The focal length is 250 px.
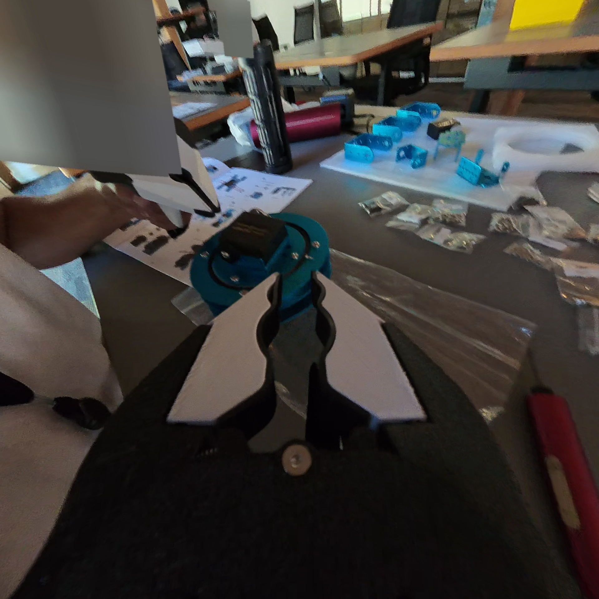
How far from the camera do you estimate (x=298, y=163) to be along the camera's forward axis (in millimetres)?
513

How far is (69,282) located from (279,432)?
2.486ft

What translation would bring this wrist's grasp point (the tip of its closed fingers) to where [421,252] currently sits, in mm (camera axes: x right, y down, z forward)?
(139, -38, 132)

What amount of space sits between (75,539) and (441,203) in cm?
40.9

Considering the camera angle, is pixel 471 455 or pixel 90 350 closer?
pixel 471 455

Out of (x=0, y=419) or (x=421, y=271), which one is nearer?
(x=0, y=419)

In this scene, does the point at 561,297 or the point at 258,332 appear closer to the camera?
the point at 258,332

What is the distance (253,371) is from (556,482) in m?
0.179

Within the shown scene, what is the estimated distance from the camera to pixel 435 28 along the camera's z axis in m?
1.462

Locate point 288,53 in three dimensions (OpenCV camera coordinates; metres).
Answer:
(-0.079, -1.755, 1.795)

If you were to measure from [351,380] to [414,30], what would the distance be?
7.125 feet

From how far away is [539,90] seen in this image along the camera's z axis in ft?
8.210

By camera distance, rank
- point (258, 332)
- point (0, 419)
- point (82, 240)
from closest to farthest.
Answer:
point (258, 332)
point (0, 419)
point (82, 240)

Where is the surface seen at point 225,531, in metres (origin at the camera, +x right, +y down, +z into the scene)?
(-0.012, 0.039, 0.042)

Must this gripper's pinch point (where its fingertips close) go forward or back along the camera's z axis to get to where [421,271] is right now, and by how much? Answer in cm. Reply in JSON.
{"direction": "forward", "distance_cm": 11.4}

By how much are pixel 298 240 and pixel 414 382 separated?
166 millimetres

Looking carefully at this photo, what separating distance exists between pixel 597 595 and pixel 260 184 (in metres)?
0.543

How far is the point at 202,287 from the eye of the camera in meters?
0.197

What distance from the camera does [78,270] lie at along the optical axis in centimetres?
71.0

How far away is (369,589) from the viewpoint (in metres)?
0.037

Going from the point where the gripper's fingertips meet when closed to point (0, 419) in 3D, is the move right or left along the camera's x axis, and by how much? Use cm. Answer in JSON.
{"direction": "left", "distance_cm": 18.8}

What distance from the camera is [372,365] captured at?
78mm

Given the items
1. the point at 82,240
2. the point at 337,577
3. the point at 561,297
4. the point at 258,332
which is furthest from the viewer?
the point at 82,240

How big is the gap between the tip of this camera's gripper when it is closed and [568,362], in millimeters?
210

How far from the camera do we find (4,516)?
5.47 inches

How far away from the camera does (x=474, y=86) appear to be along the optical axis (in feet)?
3.244

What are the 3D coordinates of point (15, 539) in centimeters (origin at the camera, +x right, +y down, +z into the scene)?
(-15.7, 13.3, 13.9)
